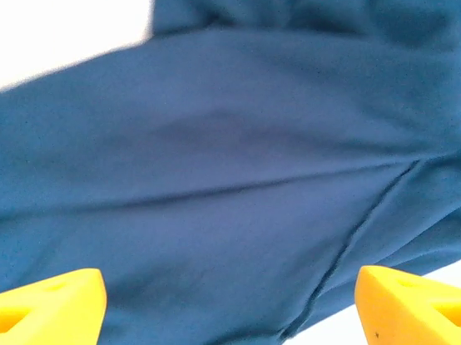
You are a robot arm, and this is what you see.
Question: Report the distance the navy fabric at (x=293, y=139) lies ahead of the fingertips along the gripper's heading.
Answer: It's 4.7 inches.

Question: What's the sideways correction so the jaws line up with the navy fabric?
Answer: Roughly 1.6 inches to the right.

